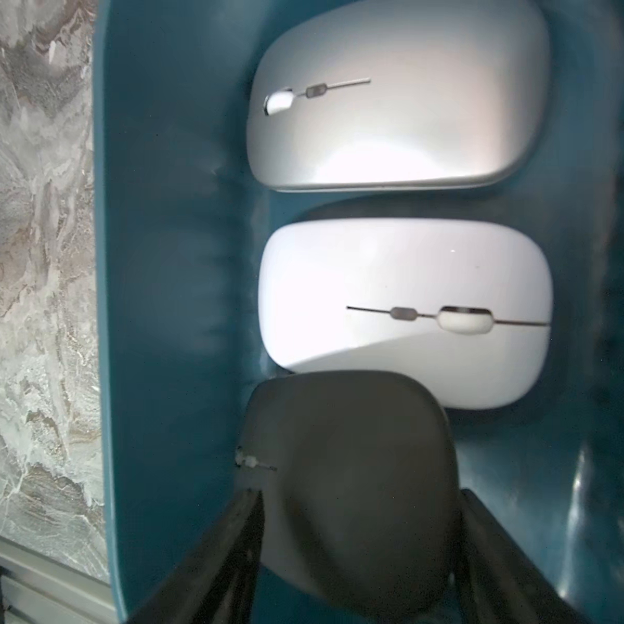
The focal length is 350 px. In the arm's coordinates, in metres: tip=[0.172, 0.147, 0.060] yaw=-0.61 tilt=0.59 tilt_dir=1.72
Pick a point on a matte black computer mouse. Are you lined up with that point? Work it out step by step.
Matte black computer mouse: at (353, 443)
Spot straight below the gripper: (359, 506)
Offset right in the picture ≈ -0.001 m
Offset up in the picture ≈ 0.016 m
Picture right, in the arm's axes = (cos(yaw), sin(yaw)) = (cos(-0.61), sin(-0.61)) = (0.820, -0.573)
Picture up, in the arm's axes = (-sin(yaw), cos(yaw)) = (0.573, 0.820)
Move = offset right × picture right + offset up × picture up = -0.001 × (0.820, -0.573) + 0.016 × (0.573, 0.820) = (0.008, 0.014) m
Target = tip + move = (0.172, 0.147) + (0.008, 0.014) = (0.180, 0.161) m
Distance to move = √(0.008² + 0.014²) = 0.016 m
Lined up (within 0.02 m)? 0.016 < 0.02, so yes
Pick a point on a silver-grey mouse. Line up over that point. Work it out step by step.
Silver-grey mouse: at (396, 102)
Spot straight below the gripper: (359, 506)
Offset right in the picture ≈ 0.001 m
Offset up in the picture ≈ 0.110 m
Picture right, in the arm's axes = (cos(yaw), sin(yaw)) = (cos(-0.61), sin(-0.61)) = (0.820, -0.573)
Picture up, in the arm's axes = (-sin(yaw), cos(yaw)) = (0.573, 0.820)
Move = offset right × picture right + offset up × picture up = 0.001 × (0.820, -0.573) + 0.110 × (0.573, 0.820) = (0.064, 0.090) m
Target = tip + move = (0.172, 0.147) + (0.064, 0.090) = (0.236, 0.237) m
Distance to move = √(0.064² + 0.090²) = 0.110 m
Lined up before the move (within 0.02 m)? 0.110 ≥ 0.02, so no
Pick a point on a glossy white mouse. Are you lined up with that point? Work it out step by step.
Glossy white mouse: at (407, 302)
Spot straight below the gripper: (359, 506)
Offset right in the picture ≈ 0.006 m
Offset up in the picture ≈ 0.051 m
Picture right, in the arm's axes = (cos(yaw), sin(yaw)) = (cos(-0.61), sin(-0.61)) = (0.820, -0.573)
Picture up, in the arm's axes = (-sin(yaw), cos(yaw)) = (0.573, 0.820)
Move = offset right × picture right + offset up × picture up = 0.006 × (0.820, -0.573) + 0.051 × (0.573, 0.820) = (0.034, 0.038) m
Target = tip + move = (0.172, 0.147) + (0.034, 0.038) = (0.206, 0.185) m
Distance to move = √(0.034² + 0.038²) = 0.051 m
Lined up (within 0.02 m)? 0.051 ≥ 0.02, so no
